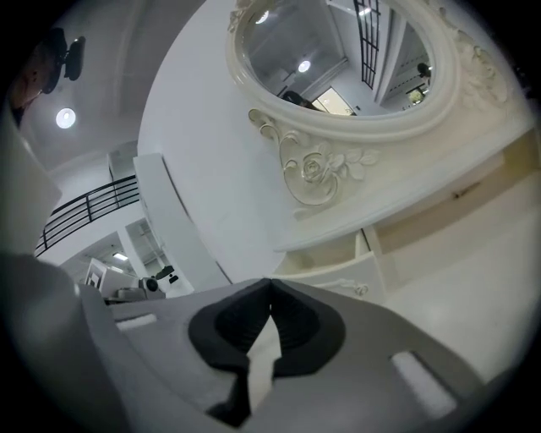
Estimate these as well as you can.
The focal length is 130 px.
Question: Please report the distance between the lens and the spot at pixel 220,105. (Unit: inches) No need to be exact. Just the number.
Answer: 14

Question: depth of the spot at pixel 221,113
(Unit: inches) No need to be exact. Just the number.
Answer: 15

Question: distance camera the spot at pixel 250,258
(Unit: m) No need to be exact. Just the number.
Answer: 0.61

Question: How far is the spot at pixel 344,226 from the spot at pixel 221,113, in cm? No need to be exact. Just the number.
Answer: 54

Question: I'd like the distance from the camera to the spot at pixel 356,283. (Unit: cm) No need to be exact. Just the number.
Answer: 11

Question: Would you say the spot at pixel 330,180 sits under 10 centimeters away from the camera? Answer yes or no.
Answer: No

